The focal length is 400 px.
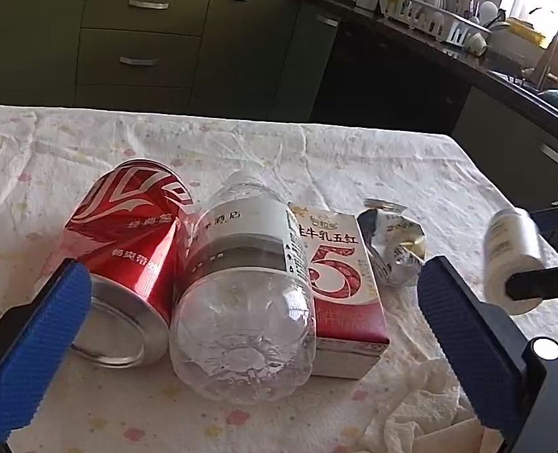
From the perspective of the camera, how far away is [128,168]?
0.216 m

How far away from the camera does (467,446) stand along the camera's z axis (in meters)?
0.174

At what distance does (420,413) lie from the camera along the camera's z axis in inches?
7.71

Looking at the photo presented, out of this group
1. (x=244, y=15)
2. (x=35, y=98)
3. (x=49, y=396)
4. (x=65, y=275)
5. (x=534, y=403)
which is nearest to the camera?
(x=534, y=403)

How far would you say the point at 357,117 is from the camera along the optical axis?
1.349m

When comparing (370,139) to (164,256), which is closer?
(164,256)

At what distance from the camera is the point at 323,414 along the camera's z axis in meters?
0.198

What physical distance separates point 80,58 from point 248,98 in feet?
2.436

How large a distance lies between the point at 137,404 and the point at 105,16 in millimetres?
1381

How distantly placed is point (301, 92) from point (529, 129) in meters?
0.970

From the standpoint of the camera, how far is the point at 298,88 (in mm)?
1588

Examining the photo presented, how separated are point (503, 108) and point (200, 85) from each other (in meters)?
1.137

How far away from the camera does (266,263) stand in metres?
0.164

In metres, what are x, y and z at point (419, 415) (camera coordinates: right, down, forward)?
(0.077, 0.106, 0.195)

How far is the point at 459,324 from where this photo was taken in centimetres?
8.8

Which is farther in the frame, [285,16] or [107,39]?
[285,16]

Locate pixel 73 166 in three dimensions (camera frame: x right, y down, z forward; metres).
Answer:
(-0.158, -0.042, 0.280)

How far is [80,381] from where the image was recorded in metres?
0.169

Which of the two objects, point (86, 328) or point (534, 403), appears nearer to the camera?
point (534, 403)

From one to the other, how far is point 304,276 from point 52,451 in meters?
0.138

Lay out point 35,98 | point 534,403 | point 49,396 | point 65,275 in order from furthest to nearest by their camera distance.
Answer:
1. point 35,98
2. point 49,396
3. point 65,275
4. point 534,403

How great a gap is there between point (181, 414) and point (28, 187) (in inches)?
7.58

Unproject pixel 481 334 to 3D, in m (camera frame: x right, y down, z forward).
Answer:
(0.044, 0.025, 0.079)
